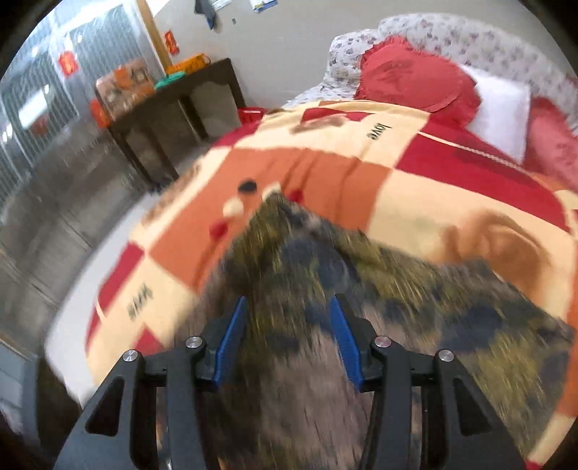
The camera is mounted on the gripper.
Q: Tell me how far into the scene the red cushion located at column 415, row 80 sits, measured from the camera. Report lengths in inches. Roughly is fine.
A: about 16 inches
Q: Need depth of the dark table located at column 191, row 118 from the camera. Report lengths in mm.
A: about 1870 millimeters
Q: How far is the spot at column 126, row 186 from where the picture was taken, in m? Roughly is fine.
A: about 1.77 meters
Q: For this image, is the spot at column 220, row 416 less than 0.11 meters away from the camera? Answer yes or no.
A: no
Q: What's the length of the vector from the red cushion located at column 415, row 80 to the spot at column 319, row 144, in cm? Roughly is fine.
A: about 43 centimeters
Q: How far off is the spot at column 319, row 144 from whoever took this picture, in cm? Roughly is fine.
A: about 33 centimeters
